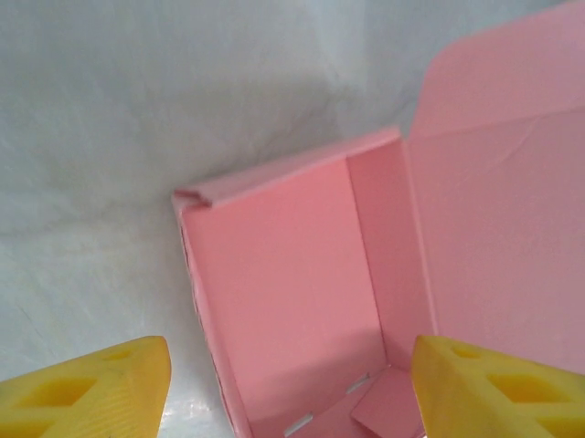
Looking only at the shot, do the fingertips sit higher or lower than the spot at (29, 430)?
higher
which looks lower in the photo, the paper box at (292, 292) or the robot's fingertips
the robot's fingertips
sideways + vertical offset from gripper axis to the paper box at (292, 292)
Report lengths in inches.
right 0.1 and down 1.9
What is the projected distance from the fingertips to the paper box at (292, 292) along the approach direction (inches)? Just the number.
3.6
